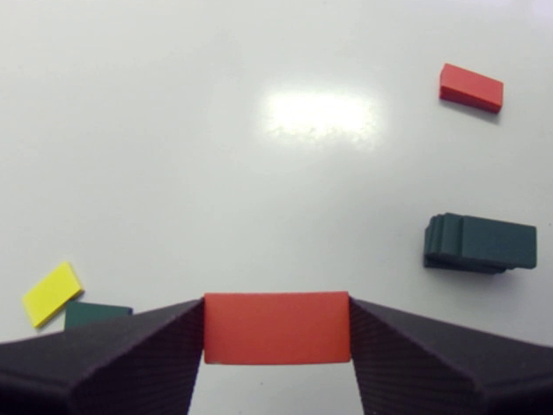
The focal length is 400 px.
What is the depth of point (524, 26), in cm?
25.0
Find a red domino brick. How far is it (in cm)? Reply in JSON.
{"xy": [277, 328], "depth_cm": 13.9}
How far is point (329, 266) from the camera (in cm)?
20.2
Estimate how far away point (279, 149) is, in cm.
22.9
